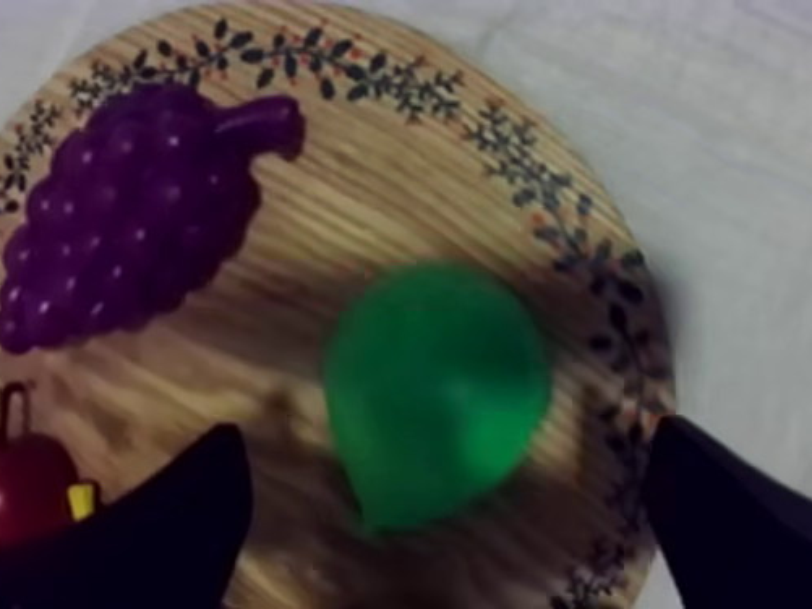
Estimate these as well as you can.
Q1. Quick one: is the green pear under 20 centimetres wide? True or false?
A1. true

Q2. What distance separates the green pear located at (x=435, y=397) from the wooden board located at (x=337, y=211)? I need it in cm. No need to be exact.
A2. 9

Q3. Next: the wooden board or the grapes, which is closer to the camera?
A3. grapes

